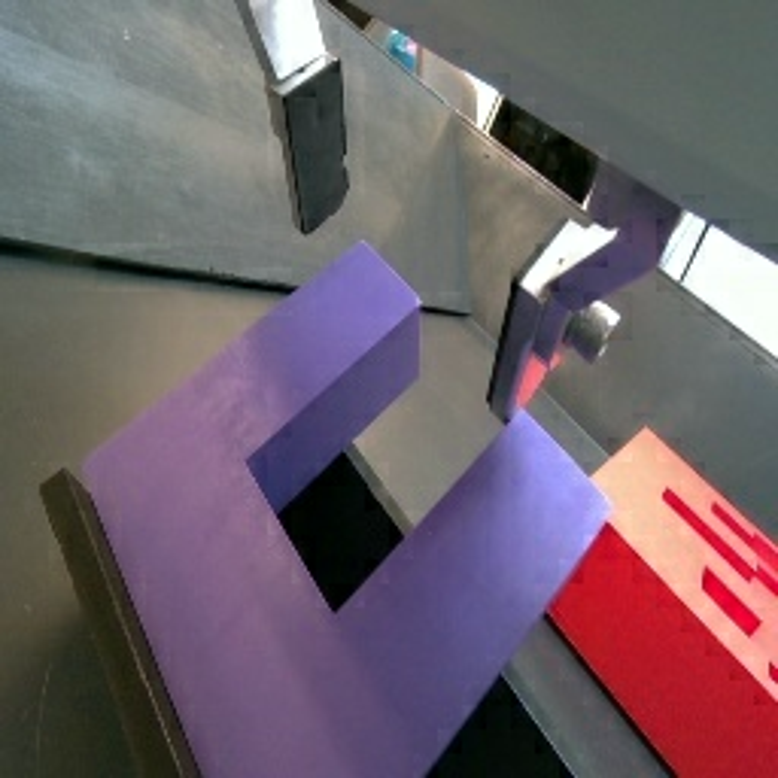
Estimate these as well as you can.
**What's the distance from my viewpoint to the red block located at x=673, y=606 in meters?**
0.209

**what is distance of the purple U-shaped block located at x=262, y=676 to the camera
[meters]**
0.100

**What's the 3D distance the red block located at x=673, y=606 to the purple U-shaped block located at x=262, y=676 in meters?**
0.192

